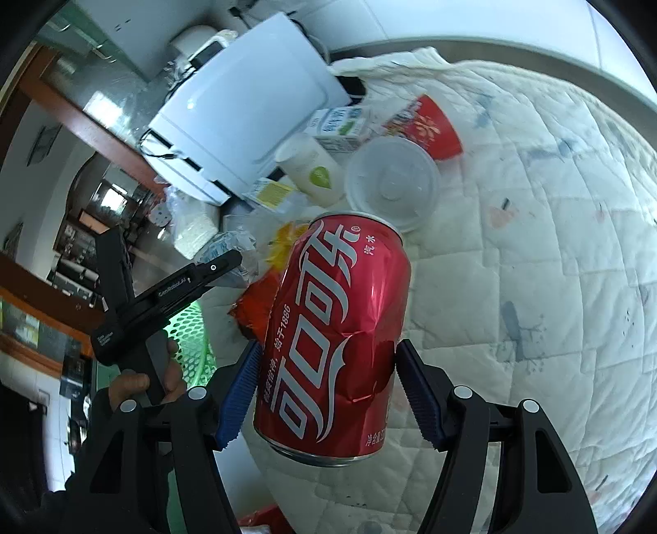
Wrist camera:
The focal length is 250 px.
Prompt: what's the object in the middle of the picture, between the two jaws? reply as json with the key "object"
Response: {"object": "soda can"}

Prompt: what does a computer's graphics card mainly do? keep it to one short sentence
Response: it processes and renders the images shown on the screen.

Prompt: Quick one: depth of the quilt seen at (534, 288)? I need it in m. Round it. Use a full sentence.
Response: Along the camera's viewing axis, the quilt seen at (534, 288) is 0.16 metres out.

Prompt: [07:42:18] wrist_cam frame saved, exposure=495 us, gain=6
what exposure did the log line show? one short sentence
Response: the exposure was 495 us.

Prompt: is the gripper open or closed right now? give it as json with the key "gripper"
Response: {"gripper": "open"}

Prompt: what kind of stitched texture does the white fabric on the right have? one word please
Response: quilted

